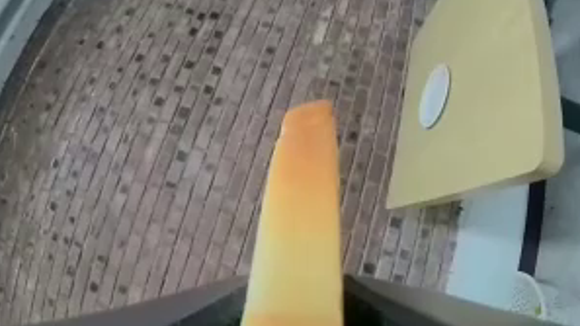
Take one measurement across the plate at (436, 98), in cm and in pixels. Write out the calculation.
Actual size ≈ 16.6 cm
Edges: (426, 130), (443, 63)
Size in pixels = √((443 − 426)² + (130 − 63)²) = 69 px
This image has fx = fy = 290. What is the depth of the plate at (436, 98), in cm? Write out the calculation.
Depth = focal length × actual size / size in pixels = 290 × 16.6 / 69 = 69.8 cm
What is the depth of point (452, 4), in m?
0.693
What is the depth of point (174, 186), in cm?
105.1
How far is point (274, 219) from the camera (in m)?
0.100
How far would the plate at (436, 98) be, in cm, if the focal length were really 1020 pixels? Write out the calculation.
Depth = focal length × actual size / size in pixels = 1020 × 16.6 / 69 = 245.4 cm
